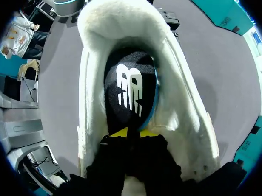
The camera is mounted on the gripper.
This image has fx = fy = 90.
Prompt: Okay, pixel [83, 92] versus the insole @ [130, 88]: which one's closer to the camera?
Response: pixel [83, 92]

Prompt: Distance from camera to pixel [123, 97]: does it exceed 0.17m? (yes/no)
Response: no

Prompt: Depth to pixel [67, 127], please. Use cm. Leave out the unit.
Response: 16.0

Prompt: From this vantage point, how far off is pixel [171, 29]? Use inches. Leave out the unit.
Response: 3.3

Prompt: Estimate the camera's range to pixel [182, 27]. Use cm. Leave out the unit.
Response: 12.4

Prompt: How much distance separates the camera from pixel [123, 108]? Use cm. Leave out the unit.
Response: 10.3

